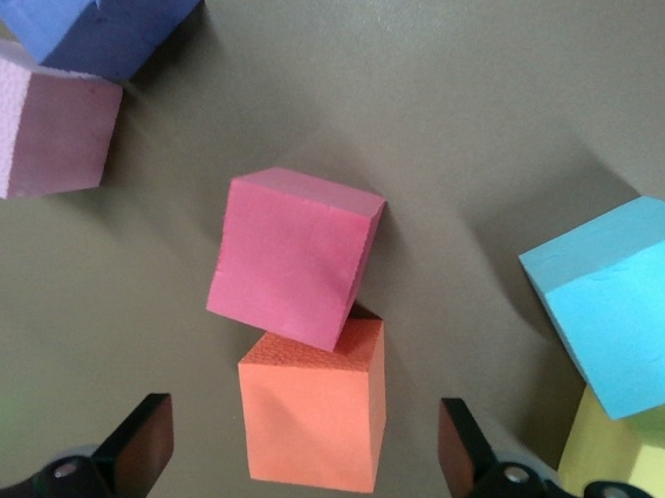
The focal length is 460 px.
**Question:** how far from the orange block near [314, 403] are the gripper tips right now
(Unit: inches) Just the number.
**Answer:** 1.4

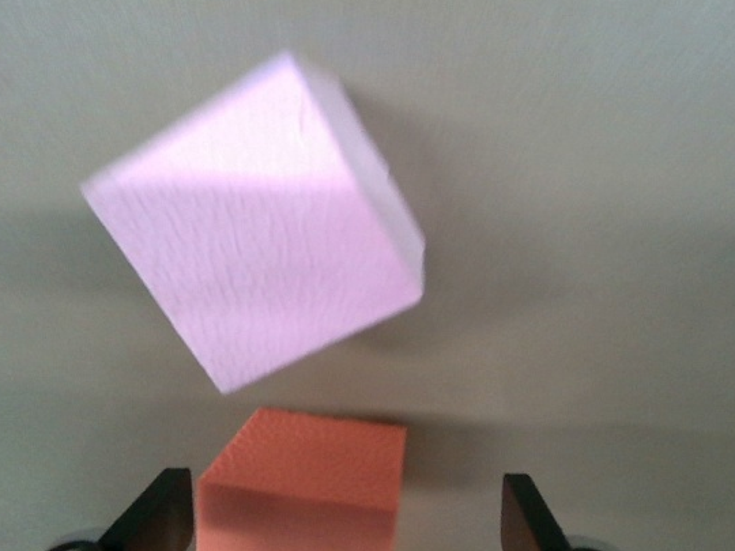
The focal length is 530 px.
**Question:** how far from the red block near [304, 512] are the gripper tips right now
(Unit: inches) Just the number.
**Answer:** 0.8

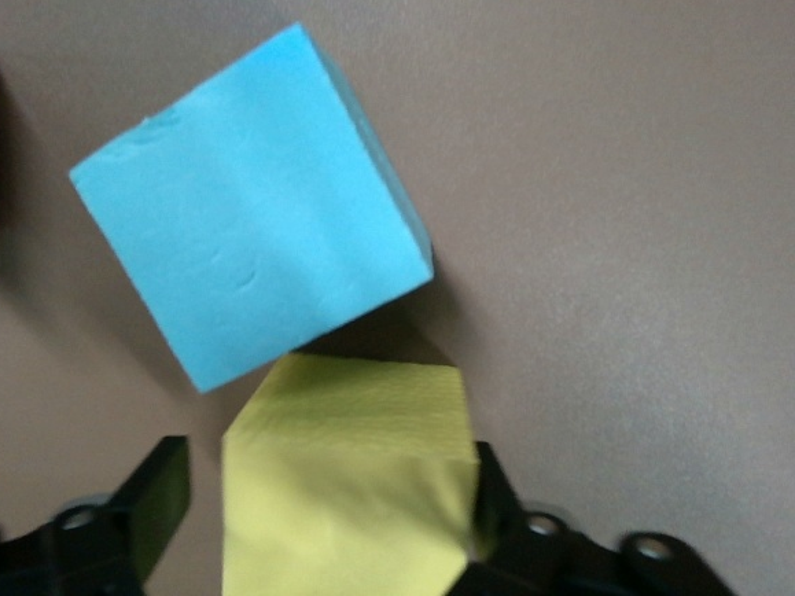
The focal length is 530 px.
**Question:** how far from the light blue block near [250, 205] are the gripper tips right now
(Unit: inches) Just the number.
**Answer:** 3.7

